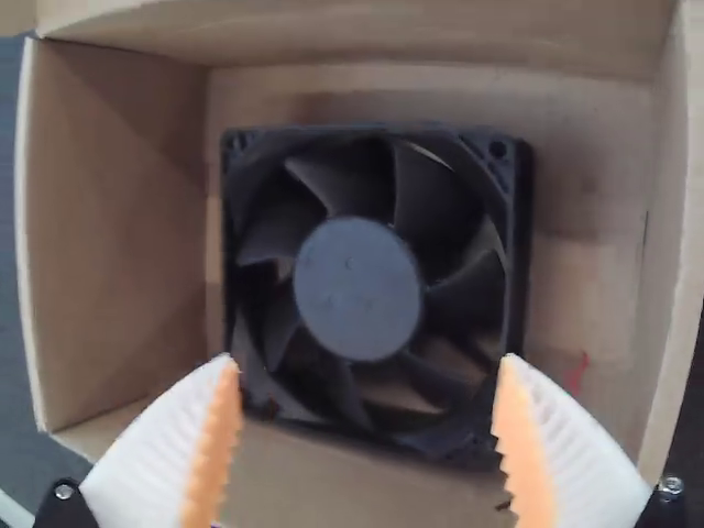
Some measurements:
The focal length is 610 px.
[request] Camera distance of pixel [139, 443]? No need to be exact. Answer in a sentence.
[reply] It's about 10 centimetres away.
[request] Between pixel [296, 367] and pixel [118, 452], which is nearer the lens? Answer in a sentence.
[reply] Pretty sure it's pixel [118, 452].
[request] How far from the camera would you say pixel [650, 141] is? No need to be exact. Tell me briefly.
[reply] Roughly 16 centimetres from the viewpoint.
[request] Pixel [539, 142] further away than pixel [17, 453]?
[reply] No.
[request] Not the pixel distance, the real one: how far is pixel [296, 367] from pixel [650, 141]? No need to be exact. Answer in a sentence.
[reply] It comes to 14 centimetres.
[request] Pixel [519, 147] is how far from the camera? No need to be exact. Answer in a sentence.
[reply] Its depth is about 16 centimetres.
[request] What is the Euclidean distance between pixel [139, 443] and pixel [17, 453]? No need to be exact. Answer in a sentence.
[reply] I get 31 centimetres.
